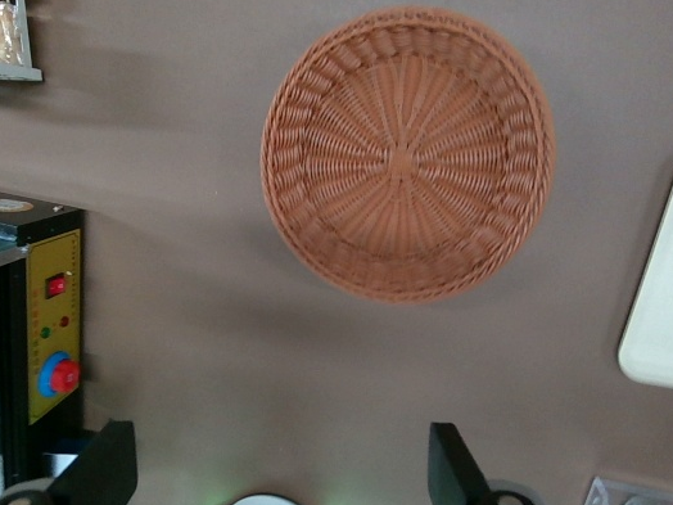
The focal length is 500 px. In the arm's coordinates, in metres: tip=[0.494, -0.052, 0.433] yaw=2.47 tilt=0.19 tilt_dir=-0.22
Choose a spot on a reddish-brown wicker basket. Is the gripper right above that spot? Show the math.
Reddish-brown wicker basket: at (409, 153)
Where the gripper would land: (373, 225)
Error right in the image ≈ 0.037 m
Error up in the image ≈ 0.079 m
Image right, in the arm's axes = (cos(yaw), sin(yaw)) = (cos(2.47), sin(2.47)) = (-0.783, 0.622)
Image up, in the arm's axes = (-sin(yaw), cos(yaw)) = (-0.622, -0.783)
Move = error right × image right + error up × image up = 0.037 × (-0.783, 0.622) + 0.079 × (-0.622, -0.783) = (-0.078, -0.039) m
Goal = tip + move = (0.494, -0.052) + (-0.078, -0.039) = (0.416, -0.091) m
Distance to move = √((-0.078)² + (-0.039)²) = 0.087 m
Lined up (within 0.02 m)? 0.087 ≥ 0.02, so no
